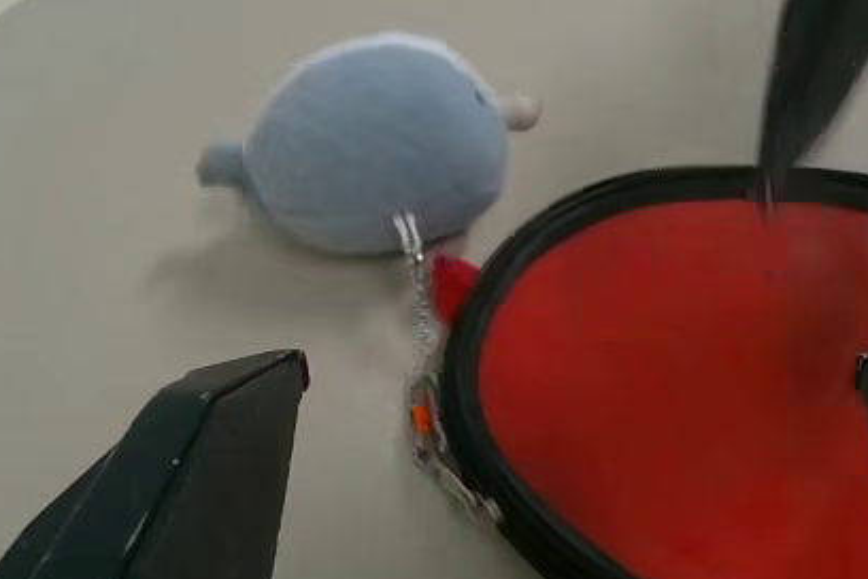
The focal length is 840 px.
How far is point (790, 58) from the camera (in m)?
0.15
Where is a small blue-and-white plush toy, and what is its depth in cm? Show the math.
Pixel: (379, 128)
Endpoints: (280, 89), (487, 208)
Span in the image = √((487 − 280)² + (208 − 89)²) = 239 px
Real span ≈ 6.9 cm
Depth = focal length × real span ÷ span in the image = 840 × 6.9 ÷ 239 = 24.3 cm
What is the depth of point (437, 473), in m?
0.21
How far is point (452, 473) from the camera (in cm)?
20.9
